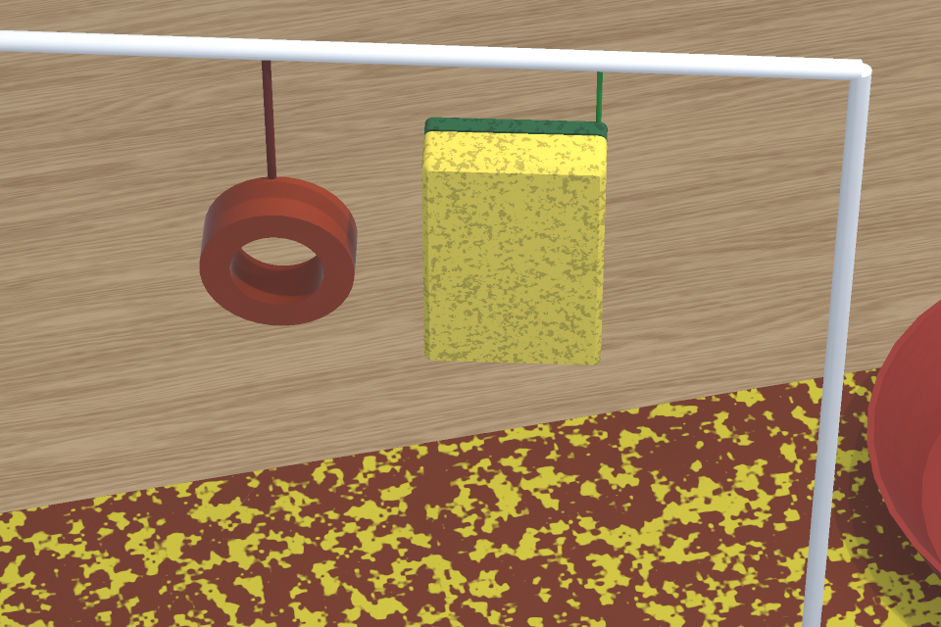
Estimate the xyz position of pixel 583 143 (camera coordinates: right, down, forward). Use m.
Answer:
(0.037, -0.056, 1.311)

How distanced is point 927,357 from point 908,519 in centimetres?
9.7

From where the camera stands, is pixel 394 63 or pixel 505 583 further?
pixel 505 583

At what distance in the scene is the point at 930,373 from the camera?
177.5cm

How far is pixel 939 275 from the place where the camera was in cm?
306.2

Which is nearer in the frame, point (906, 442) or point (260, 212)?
point (260, 212)

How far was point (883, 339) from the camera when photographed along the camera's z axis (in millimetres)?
3014

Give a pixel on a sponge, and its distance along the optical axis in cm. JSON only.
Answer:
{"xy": [514, 240], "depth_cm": 132.6}

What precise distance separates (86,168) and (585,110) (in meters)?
0.403

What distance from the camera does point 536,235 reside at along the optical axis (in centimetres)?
132.3

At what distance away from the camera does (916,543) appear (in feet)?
5.504

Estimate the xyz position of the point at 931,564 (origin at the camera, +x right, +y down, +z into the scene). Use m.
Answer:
(0.194, 0.106, 1.673)

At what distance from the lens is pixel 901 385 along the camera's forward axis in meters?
1.757

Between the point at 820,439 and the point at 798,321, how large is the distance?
1.614m

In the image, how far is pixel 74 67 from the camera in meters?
3.235

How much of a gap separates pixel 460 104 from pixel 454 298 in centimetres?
186.3

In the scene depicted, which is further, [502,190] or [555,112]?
[555,112]

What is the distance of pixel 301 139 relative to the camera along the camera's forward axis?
10.410 ft
